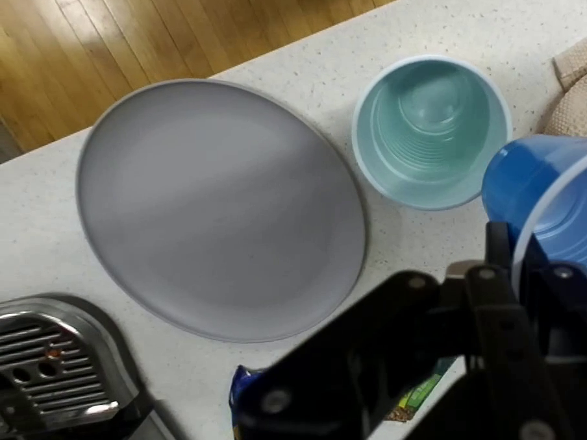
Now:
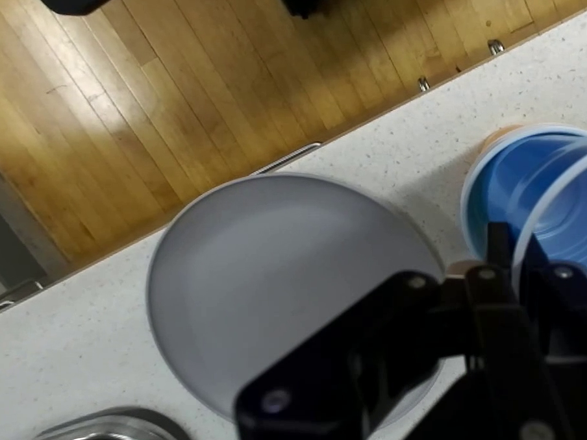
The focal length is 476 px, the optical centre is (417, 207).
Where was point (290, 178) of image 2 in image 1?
[218, 87]
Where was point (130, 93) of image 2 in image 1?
[104, 4]
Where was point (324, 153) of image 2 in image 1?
[253, 66]
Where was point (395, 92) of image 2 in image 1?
hidden
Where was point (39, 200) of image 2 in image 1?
[6, 105]
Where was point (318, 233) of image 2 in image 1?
[244, 144]
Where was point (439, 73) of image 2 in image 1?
hidden
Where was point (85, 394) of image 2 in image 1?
[19, 277]
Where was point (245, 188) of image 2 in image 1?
[174, 92]
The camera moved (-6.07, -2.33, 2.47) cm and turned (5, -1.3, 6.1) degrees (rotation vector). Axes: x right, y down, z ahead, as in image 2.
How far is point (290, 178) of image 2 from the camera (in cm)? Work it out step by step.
Match in image 1: (218, 87)
Lens distortion: small
Without the rotation = (218, 87) rotated by (-5, 1.3, -6.1) degrees = (224, 152)
Shift in x = 224 - 290 = -66 px
Pixels from centre = 224 - 417 = -193 px
Depth = (focal length * move right - pixels from centre * move ahead) / shift = (476 * (-6.07) - (-193) * 2.47) / (-66) = (-2889.32 - (-476.71)) / (-66) = -2412.61 / (-66) = 36.6 cm
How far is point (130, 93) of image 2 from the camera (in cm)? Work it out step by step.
Match in image 1: (104, 4)
Lens distortion: small
Without the rotation = (104, 4) rotated by (-5, 1.3, -6.1) degrees = (111, 86)
Shift in x = 111 - 130 = -19 px
Pixels from centre = 111 - 417 = -306 px
Depth = (focal length * move right - pixels from centre * move ahead) / shift = (476 * (-6.07) - (-306) * 2.47) / (-19) = (-2889.32 - (-755.82)) / (-19) = -2133.5 / (-19) = 112.3 cm
